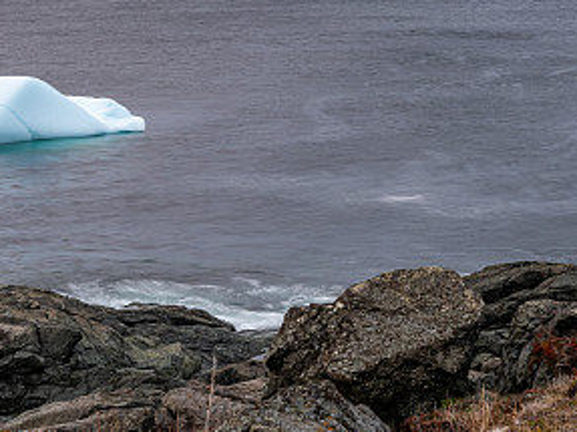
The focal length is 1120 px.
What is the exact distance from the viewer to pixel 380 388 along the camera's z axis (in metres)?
11.4

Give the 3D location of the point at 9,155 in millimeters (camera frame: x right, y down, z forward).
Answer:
(-10612, -2312, 43348)

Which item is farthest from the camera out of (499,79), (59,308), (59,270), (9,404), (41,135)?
(499,79)

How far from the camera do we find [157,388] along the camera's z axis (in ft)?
53.9

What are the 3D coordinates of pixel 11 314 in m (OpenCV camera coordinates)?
(-4.98, 1.77, 20.56)

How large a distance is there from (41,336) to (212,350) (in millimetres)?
3448

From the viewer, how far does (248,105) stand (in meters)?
54.1

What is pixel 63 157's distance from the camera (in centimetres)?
4289

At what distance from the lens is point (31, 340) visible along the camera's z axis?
19.1 m

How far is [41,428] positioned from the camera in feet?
37.8

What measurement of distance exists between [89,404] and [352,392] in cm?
358

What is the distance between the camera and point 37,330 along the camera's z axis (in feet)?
63.6

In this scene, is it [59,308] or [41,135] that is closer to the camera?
[59,308]

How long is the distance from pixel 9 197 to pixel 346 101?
22.2 metres

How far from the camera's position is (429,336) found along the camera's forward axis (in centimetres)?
1158

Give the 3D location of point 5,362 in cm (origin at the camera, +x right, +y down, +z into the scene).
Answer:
(-461, 239, 1866)

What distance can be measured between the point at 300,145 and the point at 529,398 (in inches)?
1326

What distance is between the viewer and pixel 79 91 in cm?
5983

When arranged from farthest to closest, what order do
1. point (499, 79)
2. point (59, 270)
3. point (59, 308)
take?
point (499, 79), point (59, 270), point (59, 308)

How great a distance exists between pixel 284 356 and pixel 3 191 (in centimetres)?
2734

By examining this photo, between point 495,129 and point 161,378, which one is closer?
point 161,378

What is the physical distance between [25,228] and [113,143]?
1234 centimetres

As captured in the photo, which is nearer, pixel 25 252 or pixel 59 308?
pixel 59 308
